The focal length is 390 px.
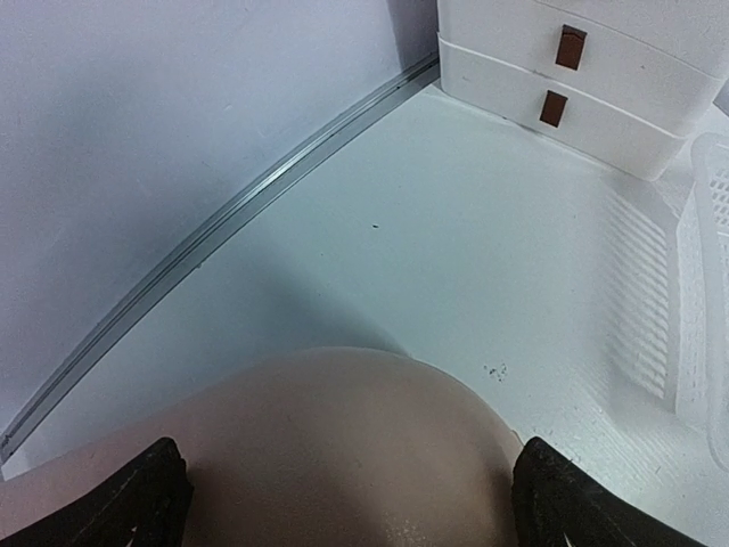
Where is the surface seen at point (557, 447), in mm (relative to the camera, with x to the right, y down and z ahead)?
(163, 145, 262)

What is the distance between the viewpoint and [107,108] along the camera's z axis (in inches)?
10.03

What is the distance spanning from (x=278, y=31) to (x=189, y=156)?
0.484 ft

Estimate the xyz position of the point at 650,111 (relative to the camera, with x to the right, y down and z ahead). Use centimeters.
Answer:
(25.6, -13.5, 25.0)

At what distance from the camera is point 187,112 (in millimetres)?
312

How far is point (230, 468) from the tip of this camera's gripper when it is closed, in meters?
0.036

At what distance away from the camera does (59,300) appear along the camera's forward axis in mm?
341

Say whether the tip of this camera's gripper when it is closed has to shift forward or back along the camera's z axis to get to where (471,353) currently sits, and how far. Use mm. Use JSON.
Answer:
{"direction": "forward", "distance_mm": 212}

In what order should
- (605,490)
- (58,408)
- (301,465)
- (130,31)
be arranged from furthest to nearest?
(58,408) > (130,31) > (301,465) > (605,490)

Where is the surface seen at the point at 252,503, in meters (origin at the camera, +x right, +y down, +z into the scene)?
(-0.028, 0.064, 0.090)

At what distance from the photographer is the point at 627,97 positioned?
256mm

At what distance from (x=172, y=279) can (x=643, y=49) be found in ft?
1.606

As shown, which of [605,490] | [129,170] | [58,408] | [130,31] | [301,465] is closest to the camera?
[605,490]

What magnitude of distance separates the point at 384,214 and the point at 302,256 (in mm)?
87

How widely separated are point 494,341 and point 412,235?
12.0 cm

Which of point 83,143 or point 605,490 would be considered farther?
point 83,143

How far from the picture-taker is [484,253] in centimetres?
33.2

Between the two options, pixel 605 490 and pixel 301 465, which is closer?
pixel 605 490

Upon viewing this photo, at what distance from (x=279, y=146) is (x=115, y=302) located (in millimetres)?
269

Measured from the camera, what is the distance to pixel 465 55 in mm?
335

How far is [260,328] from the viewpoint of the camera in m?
0.349

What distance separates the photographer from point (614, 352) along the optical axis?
0.277 m

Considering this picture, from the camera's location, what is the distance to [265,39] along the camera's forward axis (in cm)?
30.8

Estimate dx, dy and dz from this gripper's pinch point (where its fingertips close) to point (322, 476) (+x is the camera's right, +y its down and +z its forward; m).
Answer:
(-0.008, 0.003, 0.001)

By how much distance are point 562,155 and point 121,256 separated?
18.79 inches

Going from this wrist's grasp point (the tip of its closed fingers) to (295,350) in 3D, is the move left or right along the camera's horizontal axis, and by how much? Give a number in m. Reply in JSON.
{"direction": "left", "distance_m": 0.051}
